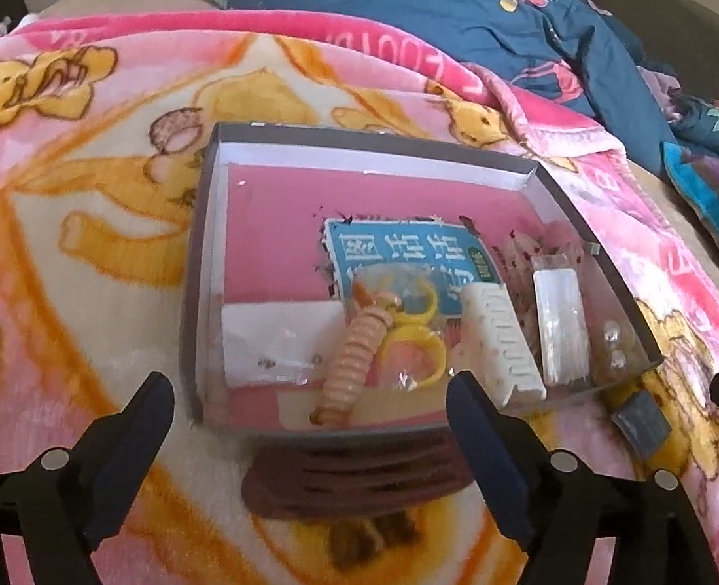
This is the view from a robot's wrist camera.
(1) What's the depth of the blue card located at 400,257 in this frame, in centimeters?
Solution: 26.7 cm
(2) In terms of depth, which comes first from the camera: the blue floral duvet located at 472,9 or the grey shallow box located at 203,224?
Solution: the grey shallow box
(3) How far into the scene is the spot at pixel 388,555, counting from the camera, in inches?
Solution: 6.0 in
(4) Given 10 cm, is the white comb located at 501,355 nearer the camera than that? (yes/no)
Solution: no
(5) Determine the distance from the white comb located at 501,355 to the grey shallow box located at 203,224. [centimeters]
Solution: 17.6 cm
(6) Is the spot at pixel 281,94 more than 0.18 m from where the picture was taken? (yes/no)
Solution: yes
